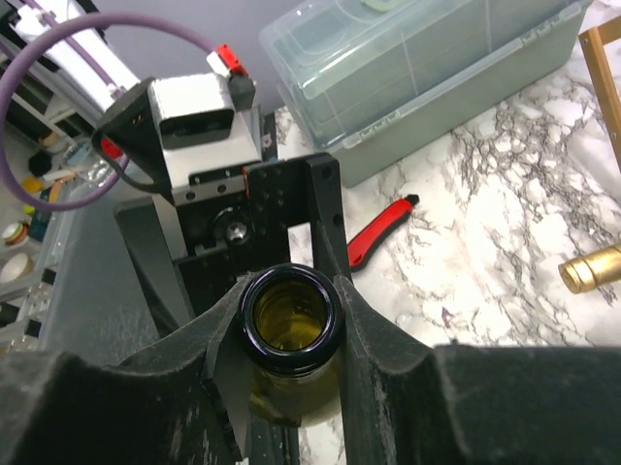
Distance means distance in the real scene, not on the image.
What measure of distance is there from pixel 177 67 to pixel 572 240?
0.72 meters

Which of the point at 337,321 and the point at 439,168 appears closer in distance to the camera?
the point at 337,321

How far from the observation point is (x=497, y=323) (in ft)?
1.44

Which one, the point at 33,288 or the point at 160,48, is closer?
the point at 160,48

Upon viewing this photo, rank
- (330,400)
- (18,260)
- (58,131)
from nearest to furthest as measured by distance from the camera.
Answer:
(330,400)
(18,260)
(58,131)

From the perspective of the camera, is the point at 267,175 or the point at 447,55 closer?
the point at 267,175

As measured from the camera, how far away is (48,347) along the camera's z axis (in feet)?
2.33

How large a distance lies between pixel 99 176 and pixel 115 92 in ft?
2.10

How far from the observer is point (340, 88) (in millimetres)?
471

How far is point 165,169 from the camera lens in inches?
11.20

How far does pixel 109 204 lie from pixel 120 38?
0.37 meters

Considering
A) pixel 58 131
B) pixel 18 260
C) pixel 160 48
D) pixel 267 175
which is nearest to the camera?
pixel 267 175

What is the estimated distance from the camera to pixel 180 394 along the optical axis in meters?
0.06

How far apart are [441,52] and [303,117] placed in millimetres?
194

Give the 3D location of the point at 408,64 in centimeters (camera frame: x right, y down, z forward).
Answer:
(11.9, -21.6, 47.7)

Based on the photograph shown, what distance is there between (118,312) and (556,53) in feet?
2.71

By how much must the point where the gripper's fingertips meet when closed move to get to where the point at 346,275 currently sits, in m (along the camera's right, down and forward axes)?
(0.027, 0.007, 0.099)

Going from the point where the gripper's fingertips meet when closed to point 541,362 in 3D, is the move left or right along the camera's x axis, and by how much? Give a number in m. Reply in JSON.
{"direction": "right", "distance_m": 0.026}

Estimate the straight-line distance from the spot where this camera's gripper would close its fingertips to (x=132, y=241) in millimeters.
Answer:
113

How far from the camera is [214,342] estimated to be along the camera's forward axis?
8.5cm

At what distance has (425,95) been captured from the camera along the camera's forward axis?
508mm

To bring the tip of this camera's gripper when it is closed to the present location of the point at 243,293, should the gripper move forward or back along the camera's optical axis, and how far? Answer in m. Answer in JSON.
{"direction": "back", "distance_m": 0.027}

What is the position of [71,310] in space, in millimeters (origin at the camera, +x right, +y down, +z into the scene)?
(-474, 148, 737)

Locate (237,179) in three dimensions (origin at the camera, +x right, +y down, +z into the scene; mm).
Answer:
(-49, -36, 244)

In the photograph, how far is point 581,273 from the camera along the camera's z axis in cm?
30.4

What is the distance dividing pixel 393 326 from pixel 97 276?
0.81 meters

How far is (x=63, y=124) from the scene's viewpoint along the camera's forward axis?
249.0cm
